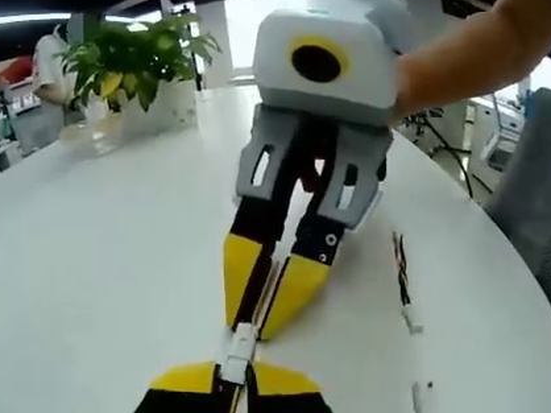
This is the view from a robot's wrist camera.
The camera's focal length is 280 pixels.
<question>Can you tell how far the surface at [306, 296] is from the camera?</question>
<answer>Approximately 13.0 centimetres.</answer>
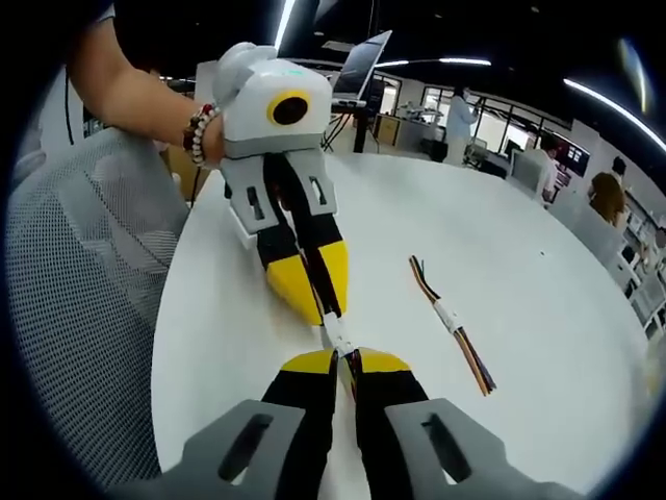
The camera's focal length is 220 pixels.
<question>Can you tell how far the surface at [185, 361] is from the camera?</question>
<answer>Approximately 11.4 centimetres.</answer>
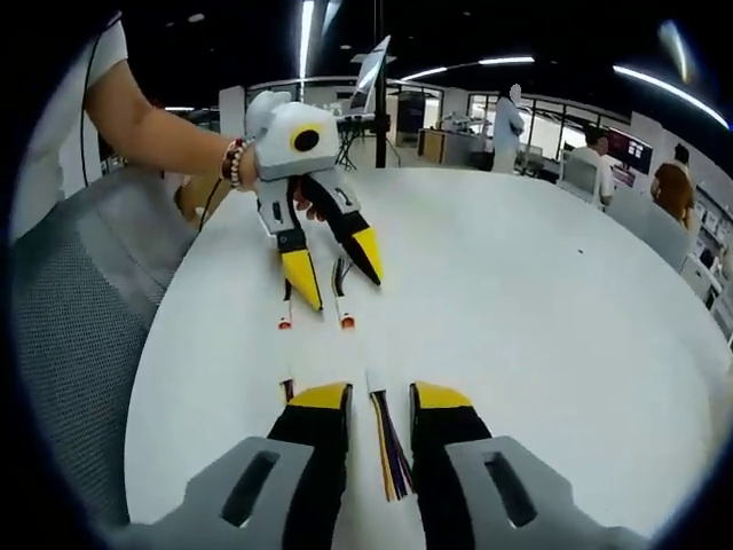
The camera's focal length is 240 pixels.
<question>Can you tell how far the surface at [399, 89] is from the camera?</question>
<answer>Approximately 484.4 centimetres.</answer>
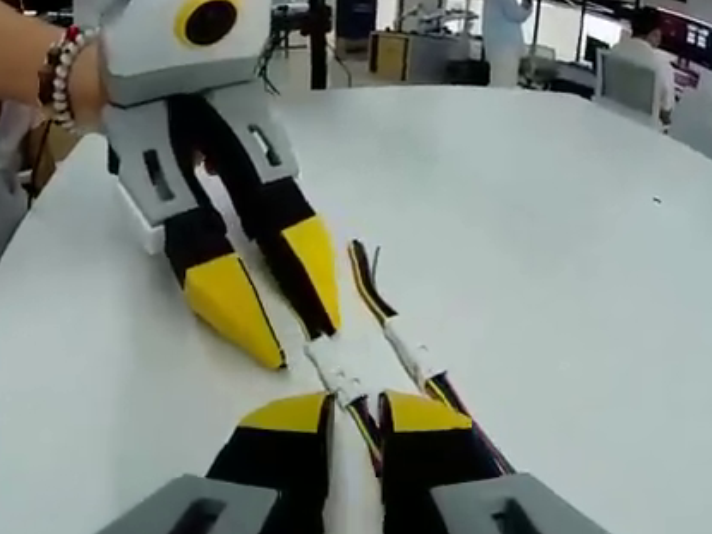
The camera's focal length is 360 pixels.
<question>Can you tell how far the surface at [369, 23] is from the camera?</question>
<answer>Approximately 489.6 centimetres.</answer>
